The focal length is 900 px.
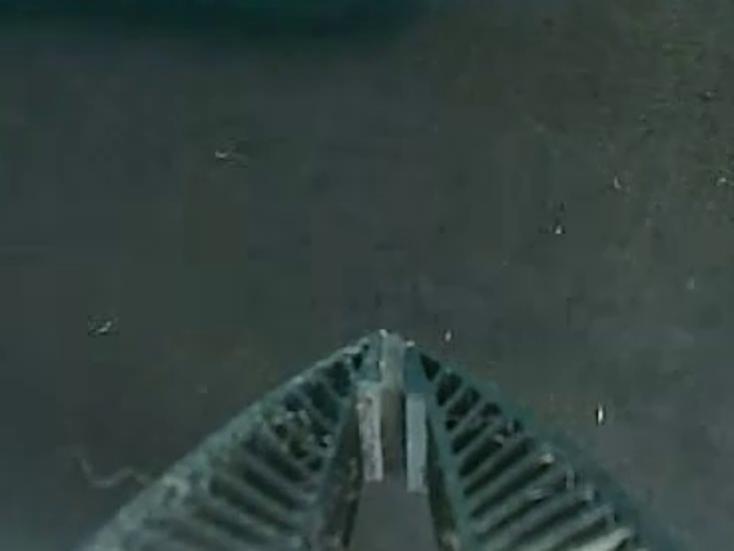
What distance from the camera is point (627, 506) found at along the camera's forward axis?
0.307 ft

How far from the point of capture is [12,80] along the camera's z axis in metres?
0.203

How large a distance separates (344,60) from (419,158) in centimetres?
2.7

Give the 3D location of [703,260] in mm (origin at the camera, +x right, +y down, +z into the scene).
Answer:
(79, -3, 204)

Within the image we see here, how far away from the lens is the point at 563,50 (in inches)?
7.61

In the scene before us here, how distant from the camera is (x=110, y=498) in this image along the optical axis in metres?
0.231

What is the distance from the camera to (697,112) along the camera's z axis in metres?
0.195

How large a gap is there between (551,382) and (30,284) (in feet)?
0.404

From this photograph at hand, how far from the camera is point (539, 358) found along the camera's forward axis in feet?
0.700

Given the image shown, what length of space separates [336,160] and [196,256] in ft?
0.129

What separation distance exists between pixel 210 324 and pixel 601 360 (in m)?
0.093

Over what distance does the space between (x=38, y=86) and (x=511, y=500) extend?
0.152 metres

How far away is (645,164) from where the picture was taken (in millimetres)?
199

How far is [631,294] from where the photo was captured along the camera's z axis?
0.681 feet

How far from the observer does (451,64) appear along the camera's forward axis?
19.5 centimetres

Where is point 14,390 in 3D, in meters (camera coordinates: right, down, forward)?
(-0.082, 0.027, 0.223)

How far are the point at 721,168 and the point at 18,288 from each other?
16.3cm

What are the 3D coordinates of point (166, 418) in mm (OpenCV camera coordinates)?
(-47, 34, 223)
